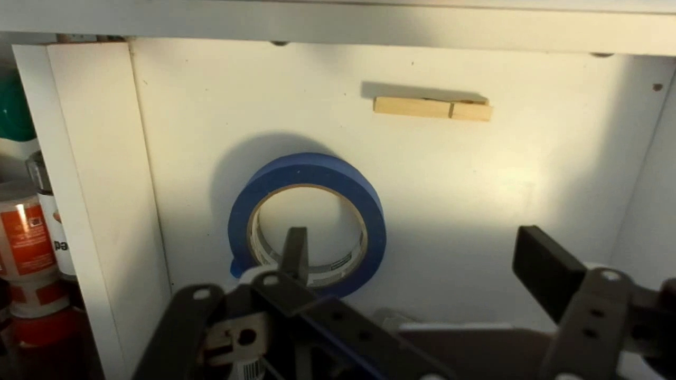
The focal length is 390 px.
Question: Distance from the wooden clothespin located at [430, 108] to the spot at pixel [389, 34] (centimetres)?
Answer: 8.6

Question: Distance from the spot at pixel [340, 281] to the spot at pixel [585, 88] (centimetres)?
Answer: 20.0

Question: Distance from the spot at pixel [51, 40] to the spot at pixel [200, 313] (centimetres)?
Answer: 17.5

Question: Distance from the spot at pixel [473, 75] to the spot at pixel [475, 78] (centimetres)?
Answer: 0.3

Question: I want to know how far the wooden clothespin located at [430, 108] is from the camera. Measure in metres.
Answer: 0.238

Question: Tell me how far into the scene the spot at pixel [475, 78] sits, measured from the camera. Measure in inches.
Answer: 9.5

